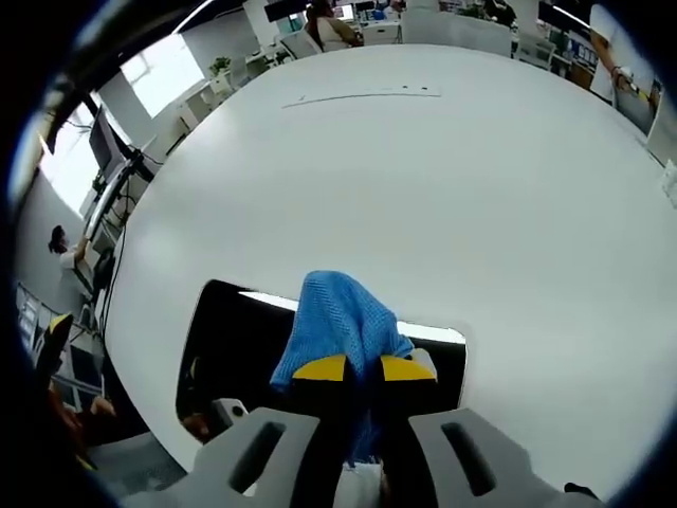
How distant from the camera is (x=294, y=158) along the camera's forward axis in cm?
24.9

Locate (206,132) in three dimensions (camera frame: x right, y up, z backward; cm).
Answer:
(-37.3, 32.4, -42.2)

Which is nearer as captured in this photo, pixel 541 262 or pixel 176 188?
pixel 541 262

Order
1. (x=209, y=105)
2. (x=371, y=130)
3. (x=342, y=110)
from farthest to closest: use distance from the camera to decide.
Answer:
(x=209, y=105)
(x=342, y=110)
(x=371, y=130)

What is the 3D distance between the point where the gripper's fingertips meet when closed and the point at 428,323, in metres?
0.042

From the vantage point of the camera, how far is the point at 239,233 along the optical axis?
0.210 meters

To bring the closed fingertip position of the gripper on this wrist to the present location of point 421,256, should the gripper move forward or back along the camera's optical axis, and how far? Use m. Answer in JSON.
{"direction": "forward", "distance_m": 0.030}

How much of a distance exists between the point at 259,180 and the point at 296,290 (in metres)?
0.159

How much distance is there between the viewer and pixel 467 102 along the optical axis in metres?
0.256

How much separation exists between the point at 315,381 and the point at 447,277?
112mm

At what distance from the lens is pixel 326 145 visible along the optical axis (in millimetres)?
248

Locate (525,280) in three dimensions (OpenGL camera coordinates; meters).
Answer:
(0.133, -0.018, -0.130)

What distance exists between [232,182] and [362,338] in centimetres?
26.6

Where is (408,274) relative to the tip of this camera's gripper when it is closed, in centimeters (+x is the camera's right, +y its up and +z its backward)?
(3.0, 4.3, -2.6)

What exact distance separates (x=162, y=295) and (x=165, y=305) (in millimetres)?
19

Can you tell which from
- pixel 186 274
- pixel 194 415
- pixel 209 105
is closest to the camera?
pixel 194 415

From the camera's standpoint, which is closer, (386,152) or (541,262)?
(541,262)

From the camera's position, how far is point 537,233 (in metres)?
0.143

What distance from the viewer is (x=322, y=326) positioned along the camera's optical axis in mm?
120

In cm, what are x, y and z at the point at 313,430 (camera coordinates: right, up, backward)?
(-1.1, -5.2, -5.2)

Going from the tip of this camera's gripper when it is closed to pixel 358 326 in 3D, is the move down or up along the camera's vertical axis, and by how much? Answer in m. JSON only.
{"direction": "up", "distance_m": 0.019}

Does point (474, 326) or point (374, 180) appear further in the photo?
point (374, 180)

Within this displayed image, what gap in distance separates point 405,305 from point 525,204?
0.500 feet

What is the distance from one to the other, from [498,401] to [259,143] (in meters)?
0.412

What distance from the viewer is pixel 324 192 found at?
209 mm

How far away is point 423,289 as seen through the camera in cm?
14.6

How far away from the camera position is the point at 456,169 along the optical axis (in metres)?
0.191
